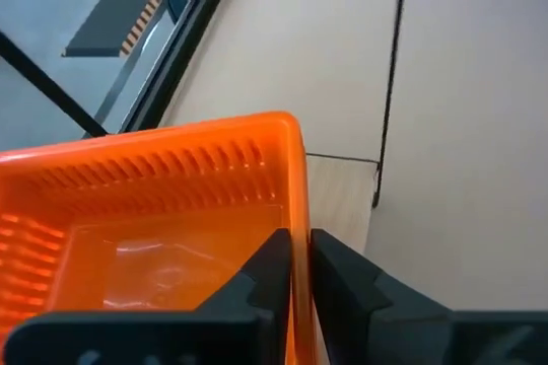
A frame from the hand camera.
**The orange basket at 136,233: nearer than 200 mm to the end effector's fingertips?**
yes

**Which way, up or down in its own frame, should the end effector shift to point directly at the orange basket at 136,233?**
down

